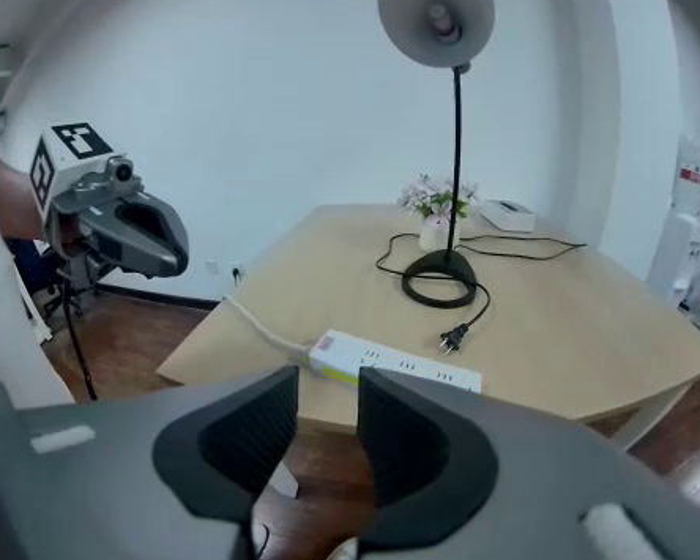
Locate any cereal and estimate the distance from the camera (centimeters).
I'd need a view that shows the cereal, and this one doesn't.
